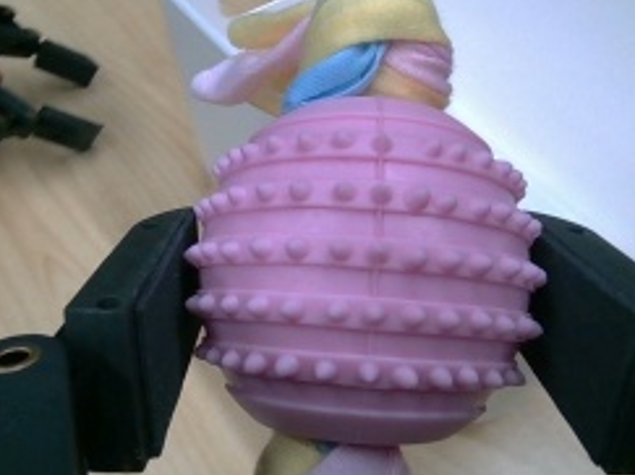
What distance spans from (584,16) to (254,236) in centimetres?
28.6

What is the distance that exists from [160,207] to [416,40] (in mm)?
293

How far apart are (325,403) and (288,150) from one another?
0.04m

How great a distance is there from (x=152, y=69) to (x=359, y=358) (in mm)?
411

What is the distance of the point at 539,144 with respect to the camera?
1.169 ft

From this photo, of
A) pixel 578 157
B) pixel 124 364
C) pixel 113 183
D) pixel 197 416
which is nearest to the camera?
pixel 124 364

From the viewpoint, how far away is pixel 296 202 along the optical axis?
0.256ft

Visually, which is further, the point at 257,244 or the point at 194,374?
the point at 194,374

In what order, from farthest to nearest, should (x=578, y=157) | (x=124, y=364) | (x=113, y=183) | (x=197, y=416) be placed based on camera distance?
1. (x=113, y=183)
2. (x=578, y=157)
3. (x=197, y=416)
4. (x=124, y=364)

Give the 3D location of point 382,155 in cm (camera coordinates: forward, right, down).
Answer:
(7.8, 0.9, -1.1)

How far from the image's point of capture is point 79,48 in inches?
17.67

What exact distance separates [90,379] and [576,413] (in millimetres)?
70

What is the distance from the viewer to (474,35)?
1.161 feet

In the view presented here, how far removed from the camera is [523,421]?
28.8 cm

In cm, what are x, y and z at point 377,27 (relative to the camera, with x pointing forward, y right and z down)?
(9.1, 1.0, -3.4)

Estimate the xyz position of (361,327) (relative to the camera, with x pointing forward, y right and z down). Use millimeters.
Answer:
(73, 6, 12)

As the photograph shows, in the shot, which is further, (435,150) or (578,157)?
(578,157)

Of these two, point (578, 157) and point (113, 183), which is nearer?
point (578, 157)

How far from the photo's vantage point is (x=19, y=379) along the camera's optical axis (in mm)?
64

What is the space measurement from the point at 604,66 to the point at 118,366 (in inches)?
12.07

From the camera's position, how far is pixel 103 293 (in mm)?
75

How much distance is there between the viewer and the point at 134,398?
74mm

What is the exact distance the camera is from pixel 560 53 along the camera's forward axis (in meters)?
0.32
